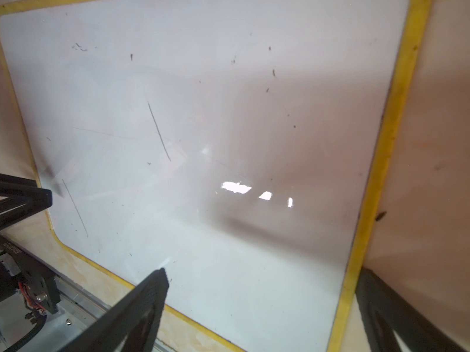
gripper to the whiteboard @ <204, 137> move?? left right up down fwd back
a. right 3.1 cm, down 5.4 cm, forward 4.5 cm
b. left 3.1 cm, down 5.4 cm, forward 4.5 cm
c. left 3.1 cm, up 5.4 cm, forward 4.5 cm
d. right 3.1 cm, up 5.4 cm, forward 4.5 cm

c. left 3.1 cm, up 5.4 cm, forward 4.5 cm

